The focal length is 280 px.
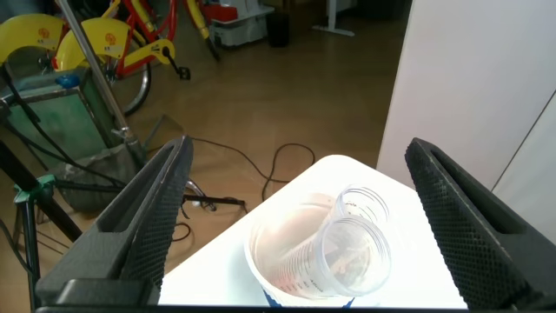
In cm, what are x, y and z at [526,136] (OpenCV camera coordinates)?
(74.1, -5.8, 81.4)

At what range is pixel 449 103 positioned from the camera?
0.823m

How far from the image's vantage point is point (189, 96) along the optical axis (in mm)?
2205

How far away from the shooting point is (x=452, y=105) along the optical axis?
82.5 cm

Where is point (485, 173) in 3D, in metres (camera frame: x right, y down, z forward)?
(0.706, 0.058, 0.925)

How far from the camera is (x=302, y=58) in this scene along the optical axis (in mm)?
2565

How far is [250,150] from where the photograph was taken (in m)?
1.605

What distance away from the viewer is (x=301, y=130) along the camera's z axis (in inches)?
67.63

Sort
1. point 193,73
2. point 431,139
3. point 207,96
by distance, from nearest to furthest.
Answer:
point 431,139, point 207,96, point 193,73

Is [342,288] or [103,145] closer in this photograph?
[342,288]

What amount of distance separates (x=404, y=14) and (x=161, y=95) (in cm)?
270.9

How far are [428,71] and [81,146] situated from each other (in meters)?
1.416

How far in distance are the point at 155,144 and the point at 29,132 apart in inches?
25.29

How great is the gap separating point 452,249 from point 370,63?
252.2cm

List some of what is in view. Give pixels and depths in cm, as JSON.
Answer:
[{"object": "cup", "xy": [287, 261], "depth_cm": 15.8}, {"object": "emptied tube", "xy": [356, 252], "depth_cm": 14.9}]

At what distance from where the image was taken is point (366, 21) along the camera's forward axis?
10.446 ft

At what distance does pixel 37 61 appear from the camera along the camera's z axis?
81.70 inches

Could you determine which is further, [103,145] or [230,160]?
[230,160]
